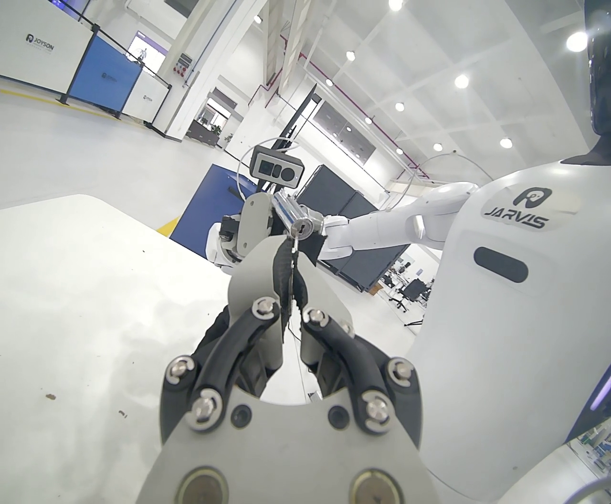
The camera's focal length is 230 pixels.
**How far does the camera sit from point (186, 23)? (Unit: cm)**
389.2 cm from the camera.

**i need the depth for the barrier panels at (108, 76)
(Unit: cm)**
Maybe 328.1 cm.

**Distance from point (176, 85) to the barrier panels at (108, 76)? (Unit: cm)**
approx 146.8 cm

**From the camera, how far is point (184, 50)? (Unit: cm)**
Roughly 413.1 cm.

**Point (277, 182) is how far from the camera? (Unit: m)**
Depth: 0.296 m.

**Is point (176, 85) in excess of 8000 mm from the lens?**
No

